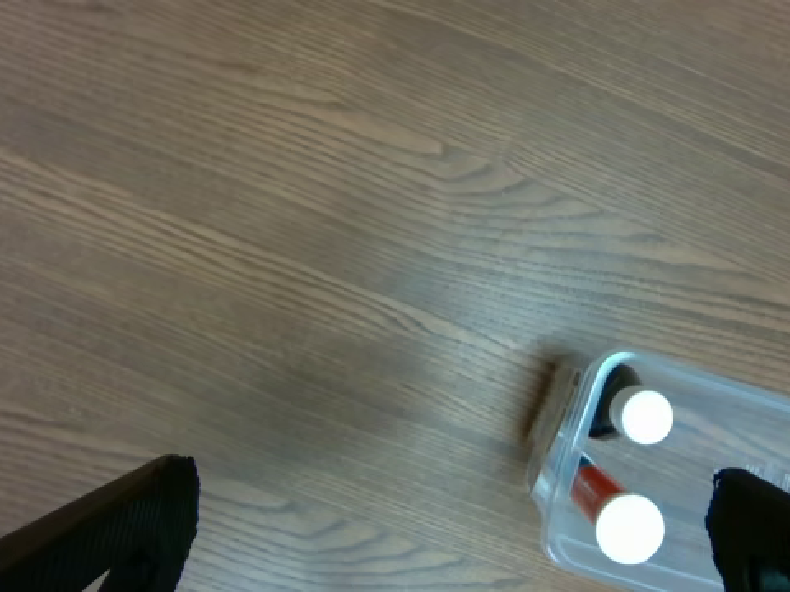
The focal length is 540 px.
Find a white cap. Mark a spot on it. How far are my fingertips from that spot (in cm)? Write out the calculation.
Where the fingertips would meet: pixel (446, 486), depth ~ 9.5 cm
White cap: pixel (631, 523), depth ~ 26.4 cm
Forward = object depth - fingertip depth = 26.4 - 9.5 = 16.9 cm
Right of the fingertips ~ 9.0 cm
Down from the fingertips ~ 7.9 cm
Distance = sqrt(forward**2 + right**2 + down**2) = sqrt(16.9**2 + 9.0**2 + 7.9**2) = 20.7 cm
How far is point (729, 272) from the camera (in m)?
0.42
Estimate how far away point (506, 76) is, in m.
0.41
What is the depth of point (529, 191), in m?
0.41
